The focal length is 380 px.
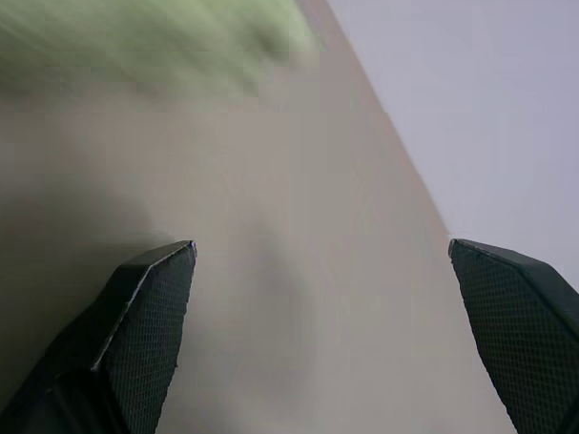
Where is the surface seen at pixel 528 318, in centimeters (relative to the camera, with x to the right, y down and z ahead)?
(4.4, 1.9, 6.8)

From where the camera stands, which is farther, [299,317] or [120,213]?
[299,317]

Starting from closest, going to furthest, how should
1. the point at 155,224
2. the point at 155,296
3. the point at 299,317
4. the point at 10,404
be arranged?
1. the point at 10,404
2. the point at 155,296
3. the point at 155,224
4. the point at 299,317

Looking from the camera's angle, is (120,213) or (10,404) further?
(120,213)

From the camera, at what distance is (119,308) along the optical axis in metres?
0.064

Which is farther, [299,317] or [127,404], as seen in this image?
[299,317]

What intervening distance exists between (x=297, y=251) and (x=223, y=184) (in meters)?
0.047

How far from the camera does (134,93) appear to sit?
0.108 meters

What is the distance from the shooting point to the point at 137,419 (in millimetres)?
66

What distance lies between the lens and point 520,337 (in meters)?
0.070

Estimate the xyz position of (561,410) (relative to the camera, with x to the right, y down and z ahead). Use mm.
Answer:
(44, 32, 60)

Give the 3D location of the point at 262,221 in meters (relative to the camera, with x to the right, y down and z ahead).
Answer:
(-0.011, 0.002, 0.149)

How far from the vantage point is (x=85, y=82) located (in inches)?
3.70

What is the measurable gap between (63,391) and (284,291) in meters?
0.094

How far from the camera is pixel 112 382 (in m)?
0.059

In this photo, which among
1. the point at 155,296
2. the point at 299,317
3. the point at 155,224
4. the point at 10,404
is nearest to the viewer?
the point at 10,404

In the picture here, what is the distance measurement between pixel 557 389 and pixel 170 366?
7.3 cm

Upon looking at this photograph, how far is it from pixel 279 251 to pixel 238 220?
0.024 m

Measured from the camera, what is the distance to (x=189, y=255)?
99mm

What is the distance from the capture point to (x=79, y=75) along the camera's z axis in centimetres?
9.3

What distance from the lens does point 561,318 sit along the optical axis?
2.44 inches

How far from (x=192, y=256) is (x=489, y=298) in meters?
0.073
